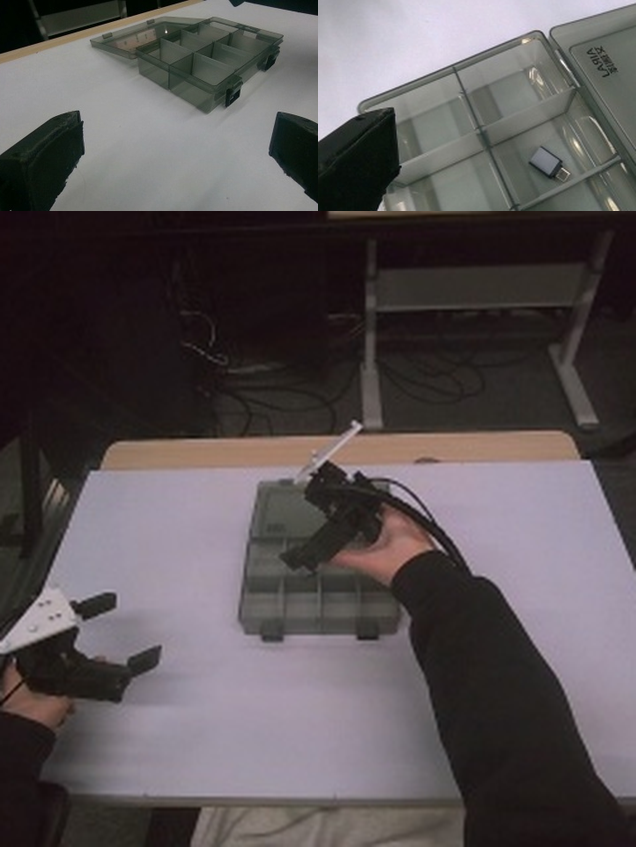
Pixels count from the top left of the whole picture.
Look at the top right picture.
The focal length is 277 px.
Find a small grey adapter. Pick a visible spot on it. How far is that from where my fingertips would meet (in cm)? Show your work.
Where the fingertips would meet: at (525, 112), depth ~ 11.2 cm
Small grey adapter: at (546, 164), depth ~ 18.5 cm
Forward = object depth - fingertip depth = 18.5 - 11.2 = 7.3 cm
Right of the fingertips ~ 2.0 cm
Down from the fingertips ~ 4.0 cm
Straight-line distance = sqrt(forward**2 + right**2 + down**2) = sqrt(7.3**2 + 2.0**2 + 4.0**2) = 8.6 cm
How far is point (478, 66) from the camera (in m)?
0.187
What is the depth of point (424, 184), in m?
0.189
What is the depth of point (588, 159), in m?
0.190
